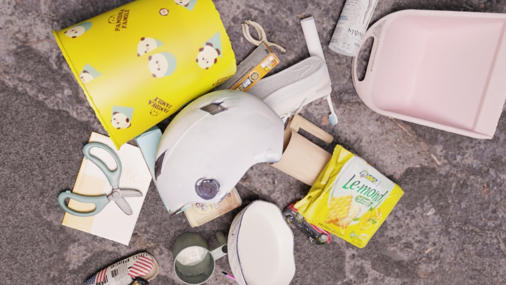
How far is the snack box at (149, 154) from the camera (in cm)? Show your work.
Edge pixels: (146, 131), (179, 212)
True size ≈ 17.4 cm
Apparent size = √((179 - 146)² + (212 - 131)²) = 87 px
Focal length ≈ 520 px
Depth = focal length · true size / apparent size = 520 · 17.4 / 87 = 104.0 cm
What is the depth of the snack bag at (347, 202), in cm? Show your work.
Edge pixels: (366, 161), (319, 228)
True size ≈ 16.8 cm
Apparent size = √((366 - 319)² + (228 - 161)²) = 82 px
Depth = focal length · true size / apparent size = 520 · 16.8 / 82 = 106.5 cm
